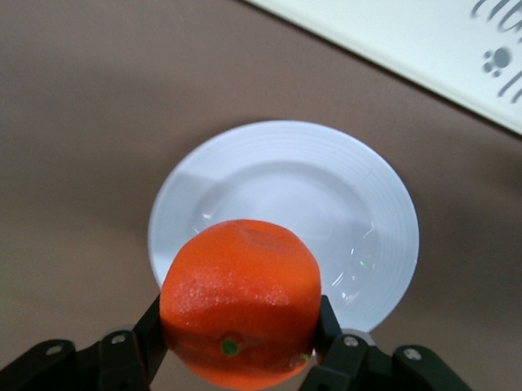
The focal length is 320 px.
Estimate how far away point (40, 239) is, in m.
0.295
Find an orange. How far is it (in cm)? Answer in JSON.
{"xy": [240, 297], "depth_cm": 11.8}
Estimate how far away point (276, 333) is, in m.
0.120
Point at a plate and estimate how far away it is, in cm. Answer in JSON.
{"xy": [303, 177], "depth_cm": 24.8}
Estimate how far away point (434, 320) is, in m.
0.302
